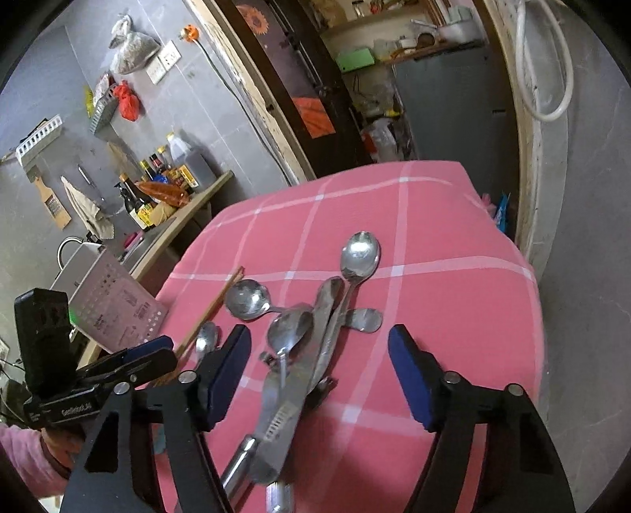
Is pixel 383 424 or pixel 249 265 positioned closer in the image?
pixel 383 424

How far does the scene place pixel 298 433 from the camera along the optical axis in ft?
0.369

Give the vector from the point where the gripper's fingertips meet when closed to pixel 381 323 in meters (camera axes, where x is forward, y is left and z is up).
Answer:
(0.019, -0.040, 0.000)

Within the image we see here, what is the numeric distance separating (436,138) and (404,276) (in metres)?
0.912

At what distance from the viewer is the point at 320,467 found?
0.091 meters

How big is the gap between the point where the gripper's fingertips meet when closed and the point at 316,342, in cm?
2.4

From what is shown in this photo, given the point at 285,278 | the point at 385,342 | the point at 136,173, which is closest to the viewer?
the point at 385,342

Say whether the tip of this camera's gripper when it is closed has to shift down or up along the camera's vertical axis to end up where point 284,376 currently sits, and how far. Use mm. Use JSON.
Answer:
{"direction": "down", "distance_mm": 32}

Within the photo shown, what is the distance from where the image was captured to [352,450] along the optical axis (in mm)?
93

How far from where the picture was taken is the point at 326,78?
1.090m

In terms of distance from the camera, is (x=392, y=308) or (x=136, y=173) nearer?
(x=392, y=308)

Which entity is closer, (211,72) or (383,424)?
(383,424)

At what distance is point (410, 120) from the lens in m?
0.775

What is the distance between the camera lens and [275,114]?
60.0cm

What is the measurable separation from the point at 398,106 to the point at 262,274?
157.1cm

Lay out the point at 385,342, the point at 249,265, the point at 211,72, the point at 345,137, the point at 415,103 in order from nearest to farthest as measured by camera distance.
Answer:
1. the point at 385,342
2. the point at 249,265
3. the point at 211,72
4. the point at 415,103
5. the point at 345,137

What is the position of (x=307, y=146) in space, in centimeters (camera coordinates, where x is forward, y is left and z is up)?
(73.2, 3.2, 39.5)

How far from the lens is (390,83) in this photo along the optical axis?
1308 mm

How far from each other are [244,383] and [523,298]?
0.206m

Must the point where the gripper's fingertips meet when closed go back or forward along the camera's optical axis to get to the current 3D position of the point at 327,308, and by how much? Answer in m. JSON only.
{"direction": "forward", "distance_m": 0.043}

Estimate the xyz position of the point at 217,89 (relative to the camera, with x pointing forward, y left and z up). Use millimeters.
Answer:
(536, 299, 526)

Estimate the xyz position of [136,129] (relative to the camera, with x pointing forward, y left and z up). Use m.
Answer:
(0.697, 0.778, 0.587)

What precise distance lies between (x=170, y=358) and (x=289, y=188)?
0.922ft

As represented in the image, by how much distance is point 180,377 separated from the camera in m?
0.072

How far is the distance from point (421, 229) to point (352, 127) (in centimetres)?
138.1

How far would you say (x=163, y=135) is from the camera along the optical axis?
2.302ft

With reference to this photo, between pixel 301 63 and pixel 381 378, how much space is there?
151.1cm
